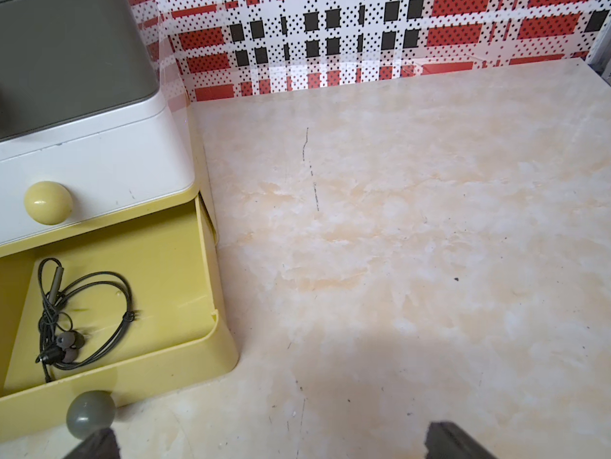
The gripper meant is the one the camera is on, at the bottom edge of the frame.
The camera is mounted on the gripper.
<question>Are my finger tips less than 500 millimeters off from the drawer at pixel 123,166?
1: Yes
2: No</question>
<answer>1</answer>
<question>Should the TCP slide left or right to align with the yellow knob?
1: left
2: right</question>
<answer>1</answer>
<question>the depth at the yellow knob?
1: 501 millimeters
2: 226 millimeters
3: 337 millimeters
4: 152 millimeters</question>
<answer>2</answer>
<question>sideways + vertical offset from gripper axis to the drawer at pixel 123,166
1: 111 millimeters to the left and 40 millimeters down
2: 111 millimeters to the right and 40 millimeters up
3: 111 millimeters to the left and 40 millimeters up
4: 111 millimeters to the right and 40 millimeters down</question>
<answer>3</answer>
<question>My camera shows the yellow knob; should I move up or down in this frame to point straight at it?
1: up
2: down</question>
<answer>1</answer>
